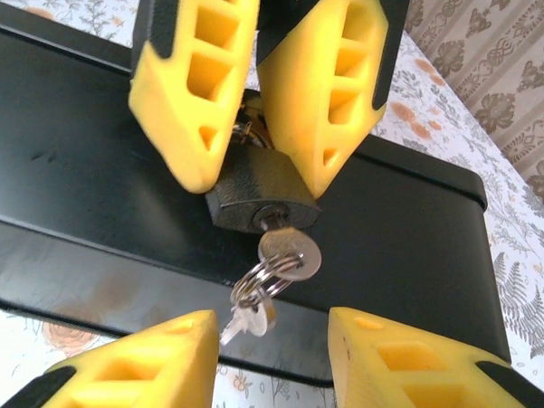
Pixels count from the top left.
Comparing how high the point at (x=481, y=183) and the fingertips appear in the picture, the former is higher.
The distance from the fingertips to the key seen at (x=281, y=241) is 2 centimeters.
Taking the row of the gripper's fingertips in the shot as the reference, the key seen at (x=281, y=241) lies above it.
